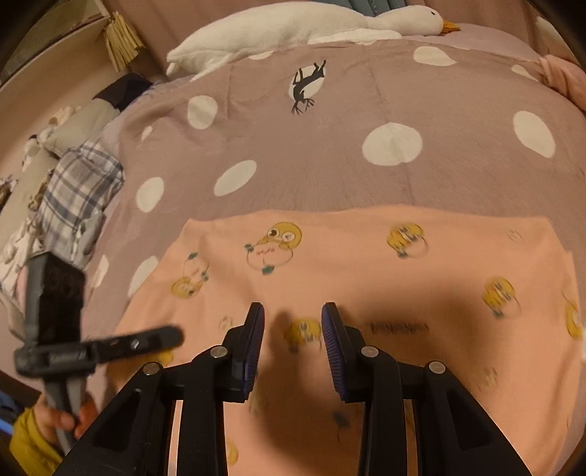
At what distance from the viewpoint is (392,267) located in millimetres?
134

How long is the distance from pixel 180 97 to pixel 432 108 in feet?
1.381

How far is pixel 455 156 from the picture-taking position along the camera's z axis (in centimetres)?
17.8

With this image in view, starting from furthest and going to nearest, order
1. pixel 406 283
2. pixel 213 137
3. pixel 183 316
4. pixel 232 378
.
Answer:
pixel 213 137, pixel 183 316, pixel 406 283, pixel 232 378

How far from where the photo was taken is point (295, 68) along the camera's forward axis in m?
0.310

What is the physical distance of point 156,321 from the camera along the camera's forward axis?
16.3cm

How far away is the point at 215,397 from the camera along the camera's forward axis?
57mm

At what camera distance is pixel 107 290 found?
11.47 inches

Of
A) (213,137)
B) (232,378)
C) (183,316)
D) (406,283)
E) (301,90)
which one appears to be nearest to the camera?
(232,378)

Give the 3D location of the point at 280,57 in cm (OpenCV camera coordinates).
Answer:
(-2.1, -32.3, 32.3)

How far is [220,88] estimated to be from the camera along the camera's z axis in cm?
34.0

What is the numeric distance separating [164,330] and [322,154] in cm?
23.6

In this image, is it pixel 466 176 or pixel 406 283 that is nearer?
pixel 406 283

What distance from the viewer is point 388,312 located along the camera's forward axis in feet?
0.386

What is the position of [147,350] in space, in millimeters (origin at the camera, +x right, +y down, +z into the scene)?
(-107, 79, 130)

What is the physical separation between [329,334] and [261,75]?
40.8 centimetres

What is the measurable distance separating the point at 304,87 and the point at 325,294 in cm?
31.0

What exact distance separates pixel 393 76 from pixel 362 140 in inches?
4.73

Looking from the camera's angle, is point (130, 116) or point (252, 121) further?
point (130, 116)

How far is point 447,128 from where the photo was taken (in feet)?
0.631

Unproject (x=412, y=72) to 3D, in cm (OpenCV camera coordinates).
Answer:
(15.7, -22.6, 22.2)

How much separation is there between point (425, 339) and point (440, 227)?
0.253 ft

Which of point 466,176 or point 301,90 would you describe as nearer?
point 466,176
